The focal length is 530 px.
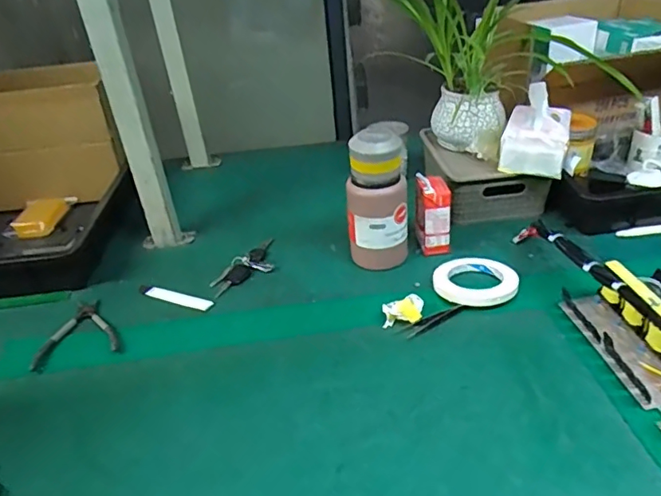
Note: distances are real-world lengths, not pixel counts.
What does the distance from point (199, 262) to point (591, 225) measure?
0.642 meters

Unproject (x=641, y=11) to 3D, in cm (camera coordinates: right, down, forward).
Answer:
(65.4, -49.8, 111.7)

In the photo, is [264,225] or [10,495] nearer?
[10,495]

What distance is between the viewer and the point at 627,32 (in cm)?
98.3

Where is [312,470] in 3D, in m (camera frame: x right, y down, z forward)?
(-0.019, 0.226, 0.538)

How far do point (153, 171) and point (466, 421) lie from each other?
0.616m

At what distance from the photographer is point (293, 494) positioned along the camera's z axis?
514 mm

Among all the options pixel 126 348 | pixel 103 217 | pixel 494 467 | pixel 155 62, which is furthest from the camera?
pixel 155 62

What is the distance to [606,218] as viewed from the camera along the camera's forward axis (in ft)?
2.726

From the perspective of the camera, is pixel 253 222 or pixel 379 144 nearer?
pixel 379 144

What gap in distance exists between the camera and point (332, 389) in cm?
61.9

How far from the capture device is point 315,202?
98.7cm

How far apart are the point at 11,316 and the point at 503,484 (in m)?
0.666

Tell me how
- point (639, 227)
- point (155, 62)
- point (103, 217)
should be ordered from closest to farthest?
1. point (639, 227)
2. point (103, 217)
3. point (155, 62)

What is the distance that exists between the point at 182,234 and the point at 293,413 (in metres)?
0.438

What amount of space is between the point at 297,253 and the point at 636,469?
0.544 m

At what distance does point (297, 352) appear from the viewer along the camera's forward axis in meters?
0.669

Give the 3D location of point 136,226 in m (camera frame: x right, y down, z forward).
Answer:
(-0.334, -0.036, 0.916)

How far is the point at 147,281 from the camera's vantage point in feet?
2.785

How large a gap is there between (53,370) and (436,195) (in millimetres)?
560

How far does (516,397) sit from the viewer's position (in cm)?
57.6

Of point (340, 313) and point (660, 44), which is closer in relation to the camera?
point (340, 313)

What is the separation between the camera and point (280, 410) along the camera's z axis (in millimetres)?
606
